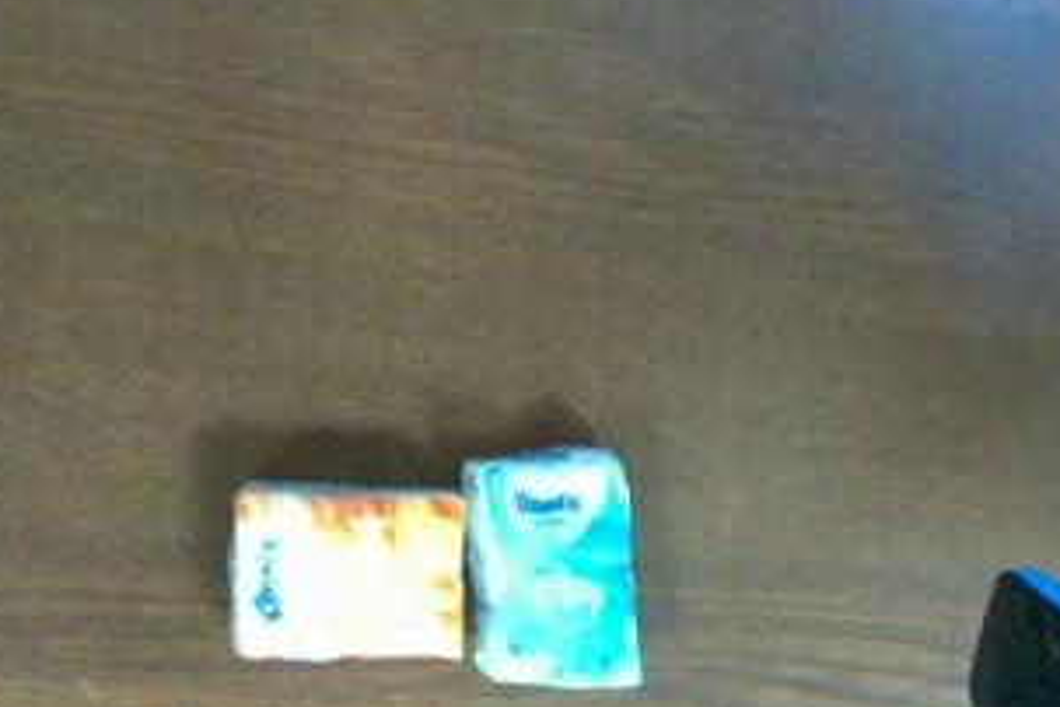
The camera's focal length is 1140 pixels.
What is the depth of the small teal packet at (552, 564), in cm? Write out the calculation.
Real span ≈ 7.3 cm
Endpoints: (544, 453), (561, 687)
Apparent span = √((561 - 544)² + (687 - 453)²) = 235 px
Depth = focal length × real span / apparent span = 1140 × 7.3 / 235 = 35.4 cm
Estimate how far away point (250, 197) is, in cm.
41.4
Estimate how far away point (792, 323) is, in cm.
42.3
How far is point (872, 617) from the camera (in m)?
0.404
